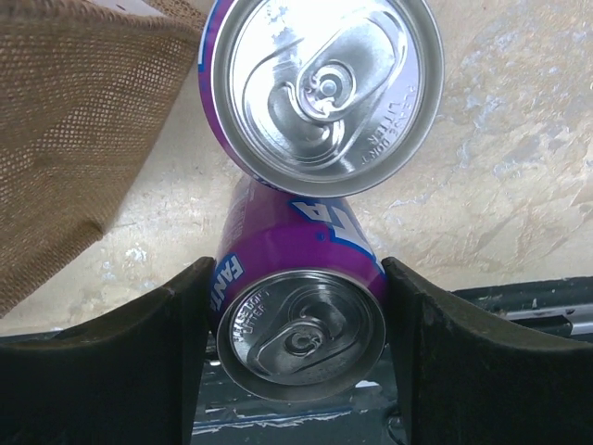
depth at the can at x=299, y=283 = 10.6 cm
